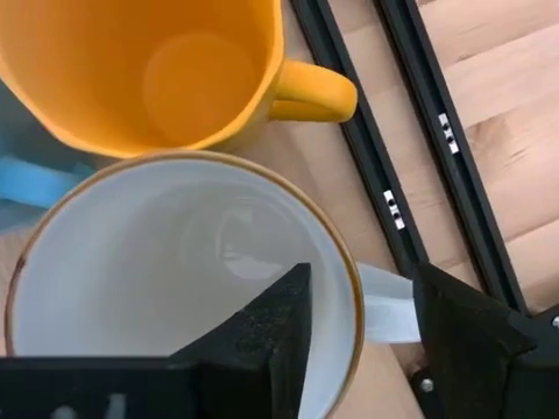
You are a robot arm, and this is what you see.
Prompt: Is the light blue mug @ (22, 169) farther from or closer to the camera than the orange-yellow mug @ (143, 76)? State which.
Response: closer

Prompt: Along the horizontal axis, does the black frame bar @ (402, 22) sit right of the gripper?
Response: Yes

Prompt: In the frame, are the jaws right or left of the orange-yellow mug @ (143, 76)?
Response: right

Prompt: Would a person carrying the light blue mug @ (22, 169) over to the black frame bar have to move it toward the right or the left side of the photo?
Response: right

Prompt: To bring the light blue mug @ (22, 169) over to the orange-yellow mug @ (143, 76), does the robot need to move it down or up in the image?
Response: up

